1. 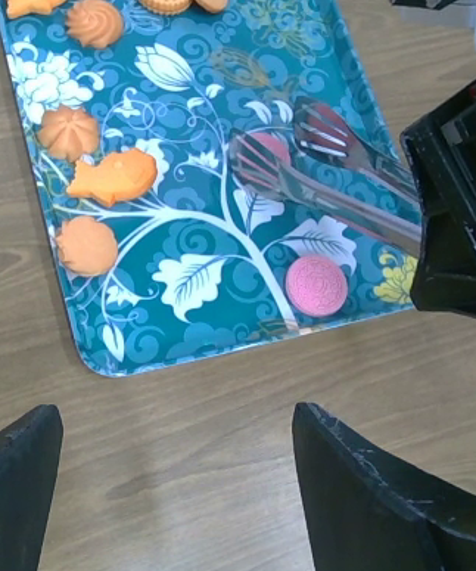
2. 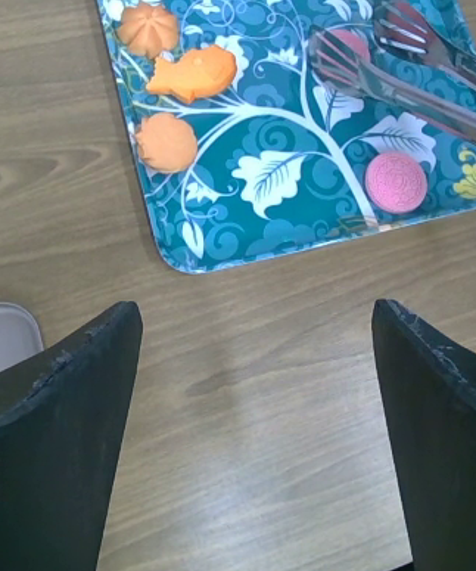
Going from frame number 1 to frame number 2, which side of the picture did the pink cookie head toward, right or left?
Right.
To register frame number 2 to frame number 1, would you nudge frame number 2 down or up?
Down.
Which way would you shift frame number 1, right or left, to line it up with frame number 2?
Right.
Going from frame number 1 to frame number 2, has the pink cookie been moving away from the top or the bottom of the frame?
The bottom.
